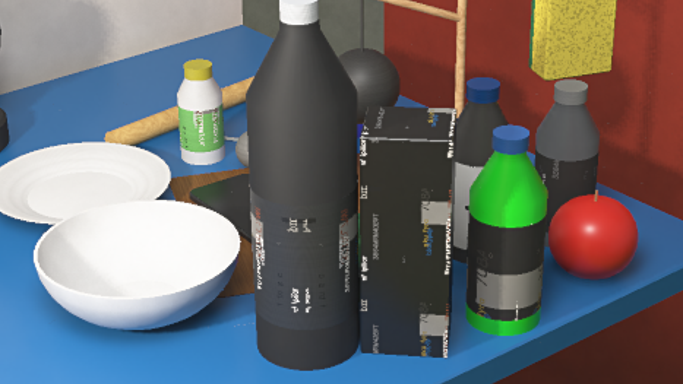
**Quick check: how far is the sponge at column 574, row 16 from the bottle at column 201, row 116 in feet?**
1.3ft

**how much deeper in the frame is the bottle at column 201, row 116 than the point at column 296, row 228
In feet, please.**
1.3ft behind.

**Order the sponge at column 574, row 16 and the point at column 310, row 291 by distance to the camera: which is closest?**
It's the point at column 310, row 291.

